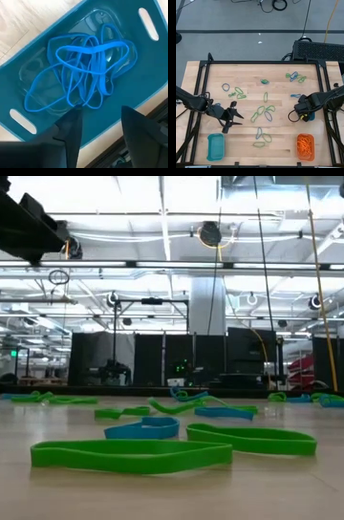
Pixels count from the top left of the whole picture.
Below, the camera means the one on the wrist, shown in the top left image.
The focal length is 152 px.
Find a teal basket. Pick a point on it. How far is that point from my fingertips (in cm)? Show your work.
Where the fingertips would meet: at (104, 110), depth ≈ 10.9 cm
Teal basket: at (4, 88), depth ≈ 13.9 cm
Ahead = object depth - fingertip depth = 13.9 - 10.9 = 3.0 cm
Right of the fingertips ≈ -8.9 cm
Down from the fingertips ≈ -1.5 cm
Distance = sqrt(ahead^2 + right^2 + down^2) = sqrt(3.0^2 + (-8.9)^2 + (-1.5)^2) = 9.5 cm
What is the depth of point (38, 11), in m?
0.151
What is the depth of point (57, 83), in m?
0.178
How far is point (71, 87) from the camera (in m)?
0.169
